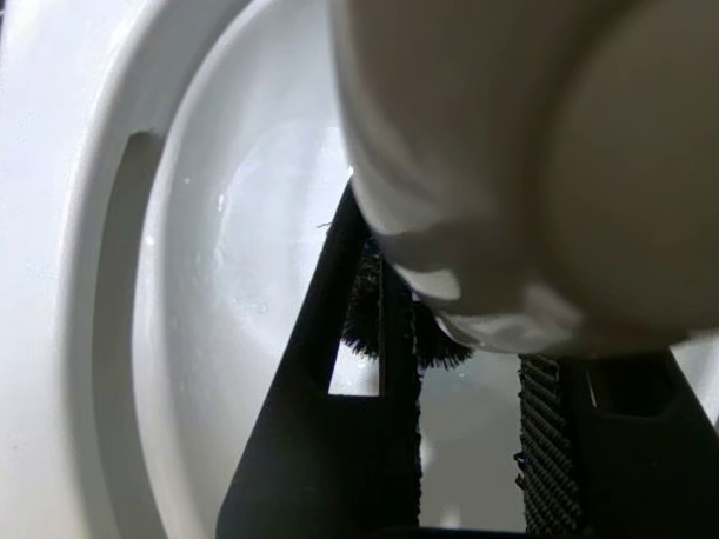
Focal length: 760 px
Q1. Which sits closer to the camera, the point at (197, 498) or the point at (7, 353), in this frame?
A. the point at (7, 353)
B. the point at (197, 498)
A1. A.

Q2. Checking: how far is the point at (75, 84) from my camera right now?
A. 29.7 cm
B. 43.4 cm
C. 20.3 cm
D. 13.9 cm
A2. A.

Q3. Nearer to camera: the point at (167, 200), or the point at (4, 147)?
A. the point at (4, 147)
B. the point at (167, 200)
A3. A.

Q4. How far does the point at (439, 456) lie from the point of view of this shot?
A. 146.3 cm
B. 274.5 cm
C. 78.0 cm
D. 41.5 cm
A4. D.

